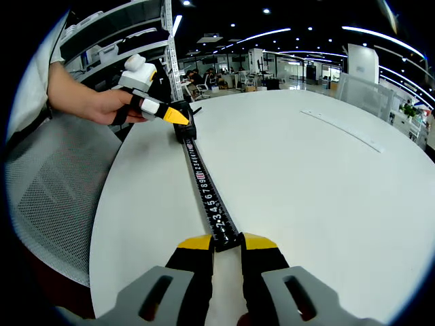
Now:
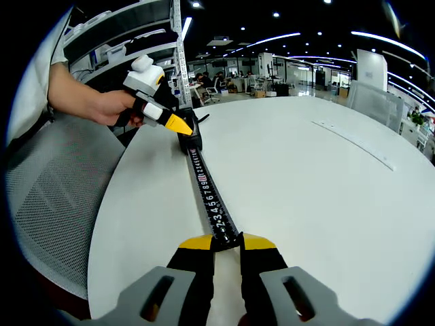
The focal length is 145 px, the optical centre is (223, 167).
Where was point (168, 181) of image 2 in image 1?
[167, 168]
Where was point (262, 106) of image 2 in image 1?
[255, 99]
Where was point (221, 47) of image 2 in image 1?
[211, 44]
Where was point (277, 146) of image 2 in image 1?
[269, 133]
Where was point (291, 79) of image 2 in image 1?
[281, 74]
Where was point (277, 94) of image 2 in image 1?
[268, 89]
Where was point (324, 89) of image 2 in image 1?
[315, 83]
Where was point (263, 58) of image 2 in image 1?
[253, 53]
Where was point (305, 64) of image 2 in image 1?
[296, 59]
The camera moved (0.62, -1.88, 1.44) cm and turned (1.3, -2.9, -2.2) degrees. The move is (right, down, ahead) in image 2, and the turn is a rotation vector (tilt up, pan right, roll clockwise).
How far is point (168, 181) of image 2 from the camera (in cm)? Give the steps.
In image 1: (167, 168)
Lens distortion: small
Corrected for the turn = (167, 168) rotated by (-1.3, 2.9, 2.2) degrees = (175, 169)
Disparity in y = 169 - 181 = -12 px
Pixels from centre = 169 - 167 = 2 px
Depth = (focal length * move down - pixels from centre * move ahead) / disparity = (145 * (-1.88) - 2 * 1.44) / (-12) = (-272.6 - 2.88) / (-12) = -275.48 / (-12) = 23.0 cm
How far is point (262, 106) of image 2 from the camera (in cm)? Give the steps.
In image 1: (255, 99)
Lens distortion: too large to triangulate
Depth: about 56.0 cm
